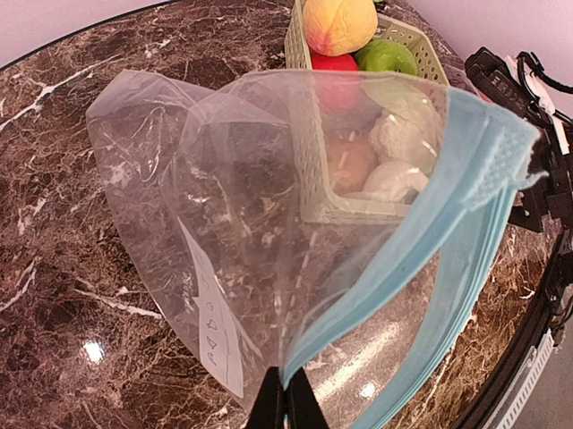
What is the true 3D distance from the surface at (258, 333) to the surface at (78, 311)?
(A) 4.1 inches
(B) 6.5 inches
B
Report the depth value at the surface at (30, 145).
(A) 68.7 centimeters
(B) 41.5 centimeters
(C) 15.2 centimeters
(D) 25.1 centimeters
D
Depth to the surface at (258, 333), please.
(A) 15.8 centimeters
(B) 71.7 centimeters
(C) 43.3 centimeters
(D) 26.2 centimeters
D
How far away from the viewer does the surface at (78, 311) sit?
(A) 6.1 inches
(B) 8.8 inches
B
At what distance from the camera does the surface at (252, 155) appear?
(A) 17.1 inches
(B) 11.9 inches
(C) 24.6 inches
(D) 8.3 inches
B
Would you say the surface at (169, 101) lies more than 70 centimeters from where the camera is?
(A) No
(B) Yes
A
